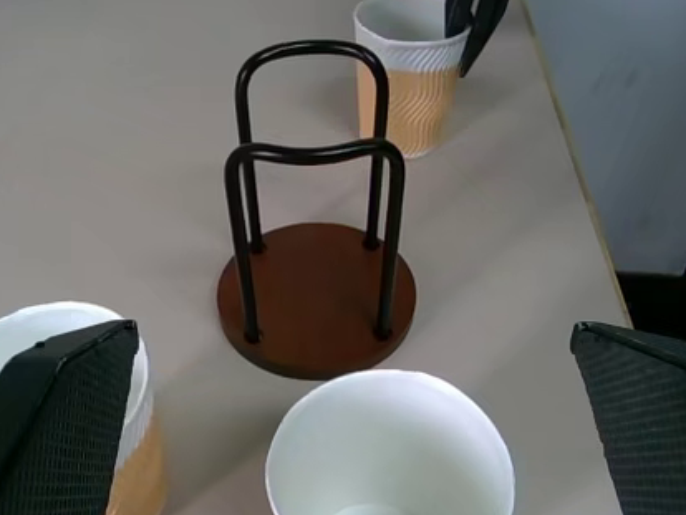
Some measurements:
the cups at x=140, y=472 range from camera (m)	0.227
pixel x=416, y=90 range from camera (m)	0.411
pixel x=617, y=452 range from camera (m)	0.094
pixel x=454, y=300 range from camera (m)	0.355
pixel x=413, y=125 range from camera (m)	0.429
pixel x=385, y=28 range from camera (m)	0.434
